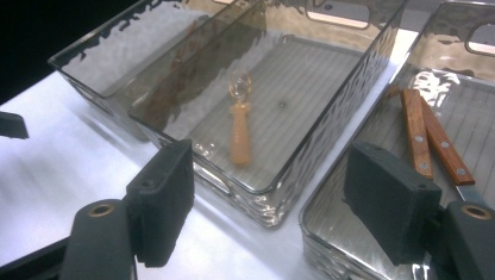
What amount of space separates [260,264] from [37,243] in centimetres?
22.5

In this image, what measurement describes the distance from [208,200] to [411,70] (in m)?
0.238

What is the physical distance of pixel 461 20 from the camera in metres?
0.247

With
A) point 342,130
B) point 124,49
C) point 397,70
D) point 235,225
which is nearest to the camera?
point 397,70

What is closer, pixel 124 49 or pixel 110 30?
pixel 110 30

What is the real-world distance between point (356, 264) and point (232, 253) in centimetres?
11.3

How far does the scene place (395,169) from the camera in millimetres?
77

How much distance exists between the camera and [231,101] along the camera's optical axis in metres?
0.322

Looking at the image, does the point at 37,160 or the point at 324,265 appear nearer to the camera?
the point at 324,265

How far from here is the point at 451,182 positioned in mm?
214

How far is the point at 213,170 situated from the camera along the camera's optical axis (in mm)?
180

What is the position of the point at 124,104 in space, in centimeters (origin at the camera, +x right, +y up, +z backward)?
(-12.7, 3.7, -26.5)

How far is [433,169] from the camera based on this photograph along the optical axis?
224 mm

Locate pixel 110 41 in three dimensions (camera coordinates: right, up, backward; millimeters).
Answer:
(-198, 142, -369)

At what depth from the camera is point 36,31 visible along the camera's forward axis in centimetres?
47.0

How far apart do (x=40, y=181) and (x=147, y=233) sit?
32.4 cm

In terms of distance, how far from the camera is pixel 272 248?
0.212 metres

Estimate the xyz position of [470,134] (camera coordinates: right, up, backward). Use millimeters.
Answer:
(206, 5, -239)

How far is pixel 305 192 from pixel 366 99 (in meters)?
0.130

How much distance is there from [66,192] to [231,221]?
0.649ft

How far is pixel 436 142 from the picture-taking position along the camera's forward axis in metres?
0.225

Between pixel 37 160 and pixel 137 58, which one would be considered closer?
pixel 37 160

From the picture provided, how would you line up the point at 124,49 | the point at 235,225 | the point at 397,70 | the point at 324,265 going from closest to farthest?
1. the point at 324,265
2. the point at 397,70
3. the point at 235,225
4. the point at 124,49
